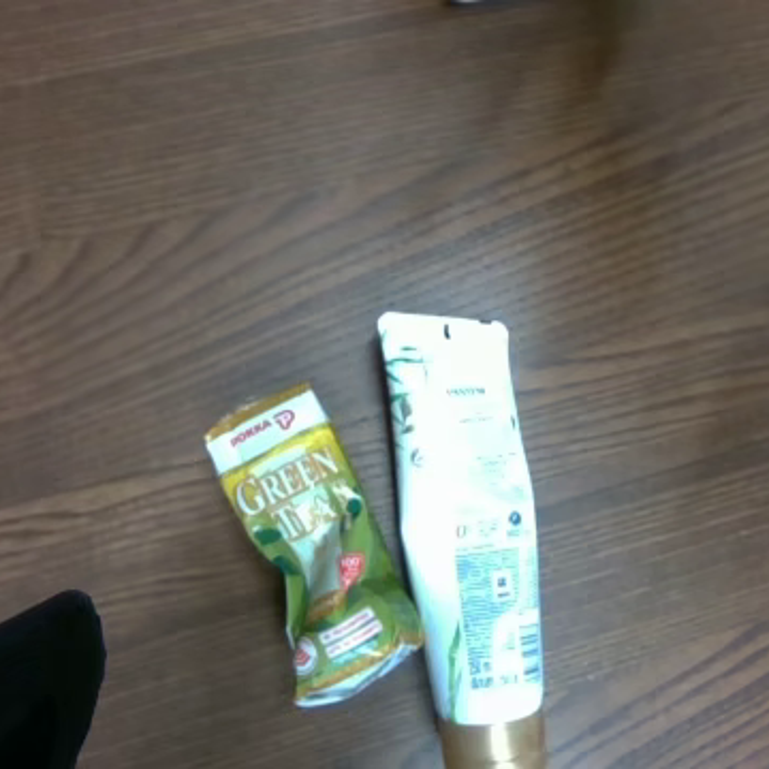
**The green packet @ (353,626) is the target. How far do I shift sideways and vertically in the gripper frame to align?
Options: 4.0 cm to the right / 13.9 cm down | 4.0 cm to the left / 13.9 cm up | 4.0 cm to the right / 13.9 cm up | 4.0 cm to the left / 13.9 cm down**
4.0 cm to the left / 13.9 cm down

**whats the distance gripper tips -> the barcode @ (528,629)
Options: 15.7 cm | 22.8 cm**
22.8 cm

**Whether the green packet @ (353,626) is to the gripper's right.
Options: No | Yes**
No

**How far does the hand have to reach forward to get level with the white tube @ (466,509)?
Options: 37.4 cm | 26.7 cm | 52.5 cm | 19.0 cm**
19.0 cm

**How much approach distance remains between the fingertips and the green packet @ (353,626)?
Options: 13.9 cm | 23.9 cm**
13.9 cm

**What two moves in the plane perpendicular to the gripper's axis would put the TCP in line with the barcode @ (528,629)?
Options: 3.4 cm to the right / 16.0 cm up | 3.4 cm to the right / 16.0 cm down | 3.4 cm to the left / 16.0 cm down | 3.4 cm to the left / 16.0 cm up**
3.4 cm to the right / 16.0 cm down

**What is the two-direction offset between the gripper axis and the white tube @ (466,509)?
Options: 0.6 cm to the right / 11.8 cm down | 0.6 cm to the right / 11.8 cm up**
0.6 cm to the right / 11.8 cm down

